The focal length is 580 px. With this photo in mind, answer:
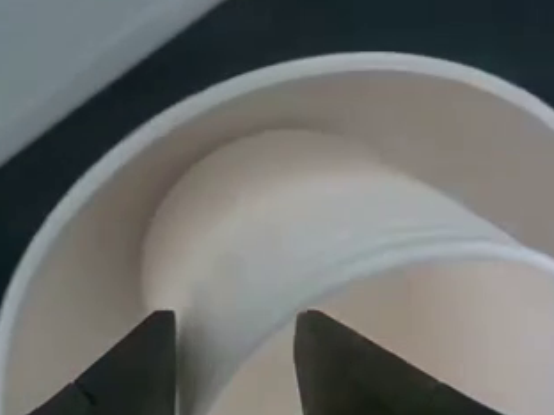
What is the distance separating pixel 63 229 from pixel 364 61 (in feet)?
0.213

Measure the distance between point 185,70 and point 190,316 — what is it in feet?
0.252

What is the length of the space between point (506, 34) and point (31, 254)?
0.155 m

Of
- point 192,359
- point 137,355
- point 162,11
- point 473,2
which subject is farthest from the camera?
point 473,2

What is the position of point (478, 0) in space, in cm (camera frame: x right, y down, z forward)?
(5.8, -6.0, 18.3)

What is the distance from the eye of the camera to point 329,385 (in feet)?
0.290

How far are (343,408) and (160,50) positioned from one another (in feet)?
0.361

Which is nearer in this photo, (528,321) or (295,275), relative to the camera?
(295,275)

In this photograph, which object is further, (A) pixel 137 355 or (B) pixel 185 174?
(B) pixel 185 174

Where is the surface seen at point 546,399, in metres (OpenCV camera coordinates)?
(0.064, 0.046, 0.148)

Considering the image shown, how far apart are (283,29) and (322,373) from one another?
4.25 inches

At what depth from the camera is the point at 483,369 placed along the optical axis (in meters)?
0.156

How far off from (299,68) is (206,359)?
2.18 inches

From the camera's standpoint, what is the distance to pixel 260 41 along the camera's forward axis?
0.166 metres

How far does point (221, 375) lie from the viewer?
98 mm

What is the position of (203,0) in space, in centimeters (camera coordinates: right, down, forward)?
(-1.9, -5.2, 14.7)

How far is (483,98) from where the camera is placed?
125 mm

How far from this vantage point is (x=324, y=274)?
0.337ft

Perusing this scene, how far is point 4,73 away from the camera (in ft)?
0.500

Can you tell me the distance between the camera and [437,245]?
103mm

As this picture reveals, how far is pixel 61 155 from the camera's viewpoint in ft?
0.524

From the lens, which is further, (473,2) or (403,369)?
(473,2)

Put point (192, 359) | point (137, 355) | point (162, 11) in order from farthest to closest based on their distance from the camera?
point (162, 11) → point (192, 359) → point (137, 355)
